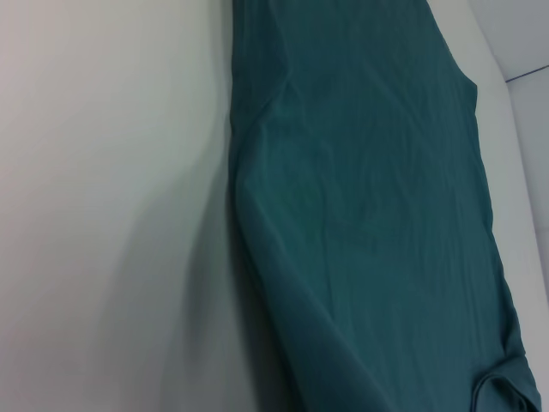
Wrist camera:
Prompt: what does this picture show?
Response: a dark teal piece of fabric with some wrinkles lies across a plain whitish surface.

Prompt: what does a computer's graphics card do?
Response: it handles drawing images and video so they can be shown on a screen.

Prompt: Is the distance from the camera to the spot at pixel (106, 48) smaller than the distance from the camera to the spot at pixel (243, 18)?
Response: yep

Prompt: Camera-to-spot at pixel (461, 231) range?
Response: around 55.4 centimetres

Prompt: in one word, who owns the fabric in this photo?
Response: unknown

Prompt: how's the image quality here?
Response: a bit soft and dim

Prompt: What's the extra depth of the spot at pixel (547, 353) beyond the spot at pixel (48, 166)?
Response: around 61.5 centimetres

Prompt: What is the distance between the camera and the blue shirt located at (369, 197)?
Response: around 37.5 centimetres

